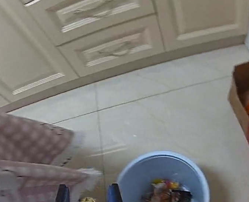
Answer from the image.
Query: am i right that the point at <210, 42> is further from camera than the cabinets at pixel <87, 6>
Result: Yes.
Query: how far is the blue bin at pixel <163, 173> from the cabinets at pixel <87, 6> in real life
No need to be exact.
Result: 0.60m.
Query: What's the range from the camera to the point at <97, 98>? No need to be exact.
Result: 1.05m.
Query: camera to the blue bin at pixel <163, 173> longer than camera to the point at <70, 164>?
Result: No.
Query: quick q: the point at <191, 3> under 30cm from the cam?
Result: No.
